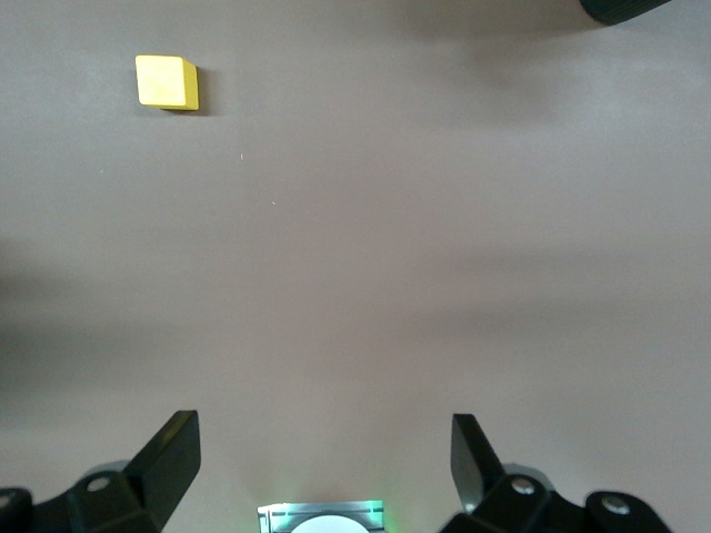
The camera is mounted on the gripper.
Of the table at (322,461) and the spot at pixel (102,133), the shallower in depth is the spot at pixel (102,133).
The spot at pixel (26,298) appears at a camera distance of 56.2 centimetres.
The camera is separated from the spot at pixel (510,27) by 50.3 centimetres.
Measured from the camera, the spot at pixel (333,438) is 64.0 centimetres away.
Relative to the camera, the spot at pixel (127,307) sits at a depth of 57.1 centimetres.
